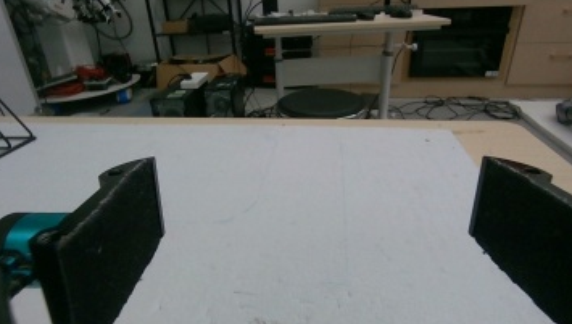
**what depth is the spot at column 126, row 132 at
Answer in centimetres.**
43.5 centimetres.

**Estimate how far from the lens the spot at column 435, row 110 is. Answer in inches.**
97.3 inches.

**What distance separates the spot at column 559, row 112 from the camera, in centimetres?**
202.5 centimetres.

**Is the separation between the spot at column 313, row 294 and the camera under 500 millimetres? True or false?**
True.

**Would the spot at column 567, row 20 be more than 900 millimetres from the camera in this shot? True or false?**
True.

